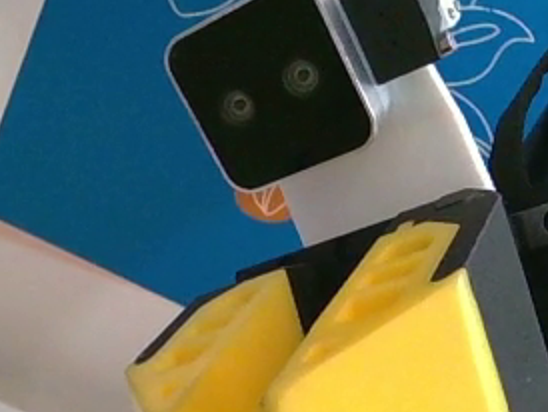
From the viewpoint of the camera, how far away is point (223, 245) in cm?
68.9

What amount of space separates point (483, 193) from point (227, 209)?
0.52m

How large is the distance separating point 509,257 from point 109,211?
57.1 cm

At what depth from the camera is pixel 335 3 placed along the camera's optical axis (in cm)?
18.4

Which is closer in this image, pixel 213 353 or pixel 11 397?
pixel 213 353

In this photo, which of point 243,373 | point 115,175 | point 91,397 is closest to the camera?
point 243,373

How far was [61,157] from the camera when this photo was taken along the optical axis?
672 mm

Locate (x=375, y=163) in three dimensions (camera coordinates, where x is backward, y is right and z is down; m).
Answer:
(-0.193, 0.024, -0.010)

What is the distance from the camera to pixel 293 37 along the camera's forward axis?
186 mm

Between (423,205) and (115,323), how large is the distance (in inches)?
22.27

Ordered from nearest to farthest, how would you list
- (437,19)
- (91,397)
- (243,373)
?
1. (243,373)
2. (437,19)
3. (91,397)

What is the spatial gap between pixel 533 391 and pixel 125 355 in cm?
62.7

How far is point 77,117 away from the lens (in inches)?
26.12

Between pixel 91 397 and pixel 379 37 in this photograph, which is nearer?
pixel 379 37

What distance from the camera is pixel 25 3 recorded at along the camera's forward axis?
64.0cm

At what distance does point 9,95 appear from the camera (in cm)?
66.0

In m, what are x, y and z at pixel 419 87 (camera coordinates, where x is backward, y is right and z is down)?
(-0.186, 0.033, -0.027)

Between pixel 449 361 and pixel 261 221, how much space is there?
569 millimetres

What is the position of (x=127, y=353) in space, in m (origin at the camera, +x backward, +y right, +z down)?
(-0.720, -0.137, 0.137)

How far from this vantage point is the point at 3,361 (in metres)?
0.72

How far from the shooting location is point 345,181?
0.646 feet

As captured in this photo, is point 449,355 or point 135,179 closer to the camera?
point 449,355
